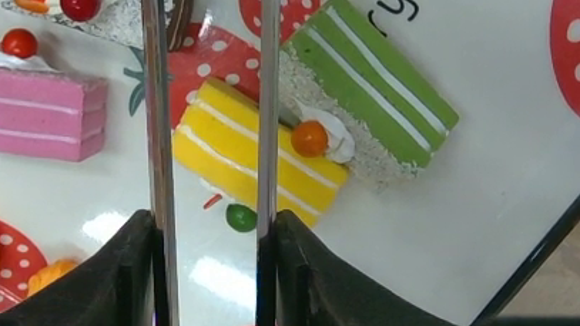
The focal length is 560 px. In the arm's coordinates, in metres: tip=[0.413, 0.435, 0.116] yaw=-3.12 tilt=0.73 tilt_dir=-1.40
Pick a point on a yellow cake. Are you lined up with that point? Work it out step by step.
Yellow cake: pixel (214, 140)
Spot straight below the gripper: (239, 174)
Offset right in the picture ~ -0.010 m
Offset up in the picture ~ 0.013 m
Picture right, in the arm's axes = (cos(yaw), sin(yaw)) = (cos(-3.12), sin(-3.12)) = (-1.000, -0.022)
Picture up, in the arm's axes = (-sin(yaw), cos(yaw)) = (0.022, -1.000)
Move = offset right * picture right + offset up * picture up = -0.010 * (-1.000, -0.022) + 0.013 * (0.022, -1.000) = (0.010, -0.013) m
New position = tip + move = (0.413, 0.435) + (0.010, -0.013) = (0.423, 0.422) m
Distance to move = sqrt(0.010**2 + (-0.013)**2) = 0.016 m
Lined up (within 0.02 m)? 0.016 < 0.02, so yes
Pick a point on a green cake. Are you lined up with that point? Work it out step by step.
Green cake: pixel (341, 69)
Spot straight below the gripper: (239, 174)
Offset right in the picture ~ 0.036 m
Offset up in the picture ~ 0.039 m
Picture right, in the arm's axes = (cos(yaw), sin(yaw)) = (cos(-3.12), sin(-3.12)) = (-1.000, -0.022)
Picture up, in the arm's axes = (-sin(yaw), cos(yaw)) = (0.022, -1.000)
Move = offset right * picture right + offset up * picture up = 0.036 * (-1.000, -0.022) + 0.039 * (0.022, -1.000) = (-0.035, -0.040) m
New position = tip + move = (0.413, 0.435) + (-0.035, -0.040) = (0.378, 0.395) m
Distance to move = sqrt((-0.035)**2 + (-0.040)**2) = 0.053 m
Lined up (within 0.02 m)? 0.053 >= 0.02, so no
